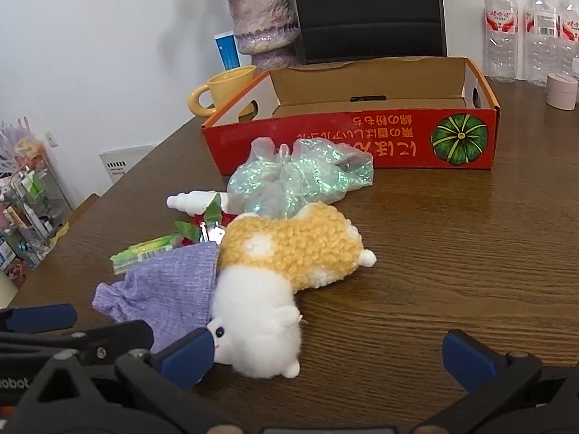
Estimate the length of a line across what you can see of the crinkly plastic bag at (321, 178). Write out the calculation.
Actual size ≈ 14.0 cm
Edge pixels: (231, 176), (372, 180)
Size in the image = sqrt((372 - 231)^2 + (180 - 176)^2) = 141 px
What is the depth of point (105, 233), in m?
0.385
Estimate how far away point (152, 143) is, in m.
1.037
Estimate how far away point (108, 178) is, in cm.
123.8
